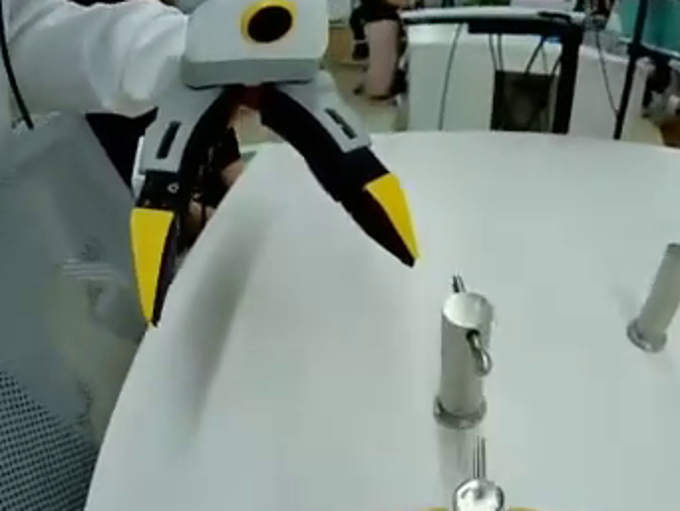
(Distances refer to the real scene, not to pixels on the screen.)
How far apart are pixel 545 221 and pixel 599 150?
0.797 ft

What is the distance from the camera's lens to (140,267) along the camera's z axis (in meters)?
0.163

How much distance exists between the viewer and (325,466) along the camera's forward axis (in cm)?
17.2

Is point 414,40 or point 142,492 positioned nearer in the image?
point 142,492

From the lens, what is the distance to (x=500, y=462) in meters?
0.157

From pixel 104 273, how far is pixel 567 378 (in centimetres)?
31.6

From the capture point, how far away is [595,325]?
0.706 feet

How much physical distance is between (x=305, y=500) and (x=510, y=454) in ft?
0.306

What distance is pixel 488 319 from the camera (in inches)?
5.69

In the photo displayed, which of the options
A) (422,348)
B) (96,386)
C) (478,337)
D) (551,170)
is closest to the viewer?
(478,337)

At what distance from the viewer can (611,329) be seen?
0.691ft

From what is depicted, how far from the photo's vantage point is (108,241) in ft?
0.959

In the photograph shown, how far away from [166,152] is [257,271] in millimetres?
135

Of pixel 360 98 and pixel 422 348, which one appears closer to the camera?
pixel 422 348

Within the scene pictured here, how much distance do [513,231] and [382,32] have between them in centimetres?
339.4

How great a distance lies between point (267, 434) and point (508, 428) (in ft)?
0.379

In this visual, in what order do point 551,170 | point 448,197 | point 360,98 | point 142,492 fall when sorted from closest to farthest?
1. point 142,492
2. point 448,197
3. point 551,170
4. point 360,98

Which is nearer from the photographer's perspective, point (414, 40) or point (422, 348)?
point (422, 348)

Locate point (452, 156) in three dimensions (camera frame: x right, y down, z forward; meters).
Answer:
(0.121, -0.114, 0.457)

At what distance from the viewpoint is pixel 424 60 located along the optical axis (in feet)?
6.133

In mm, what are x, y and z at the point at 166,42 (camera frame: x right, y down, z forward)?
(-133, -153, 258)

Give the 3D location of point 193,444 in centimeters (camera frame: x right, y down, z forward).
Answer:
(-7.9, 8.9, 19.1)

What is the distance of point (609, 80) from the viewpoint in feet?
5.016
